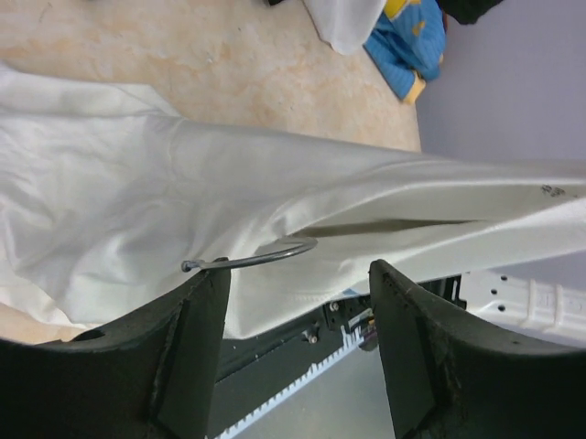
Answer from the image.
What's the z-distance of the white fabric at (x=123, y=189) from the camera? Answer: 26.4 cm.
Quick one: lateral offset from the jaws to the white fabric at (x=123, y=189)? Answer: Left: 13.2 cm.
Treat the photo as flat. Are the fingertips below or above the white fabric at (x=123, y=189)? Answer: Below.
